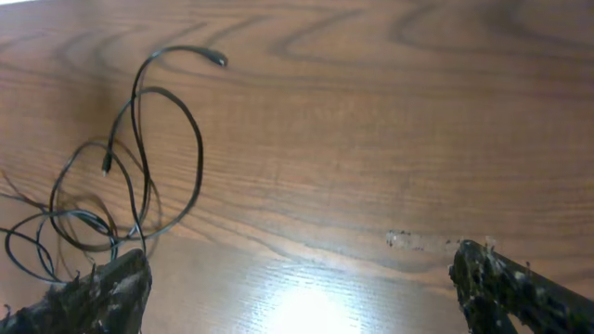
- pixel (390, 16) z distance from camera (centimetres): 32.1
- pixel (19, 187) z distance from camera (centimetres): 51.2
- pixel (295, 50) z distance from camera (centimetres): 35.5
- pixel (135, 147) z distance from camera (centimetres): 42.9
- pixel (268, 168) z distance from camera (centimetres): 35.8
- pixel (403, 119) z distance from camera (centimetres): 31.1
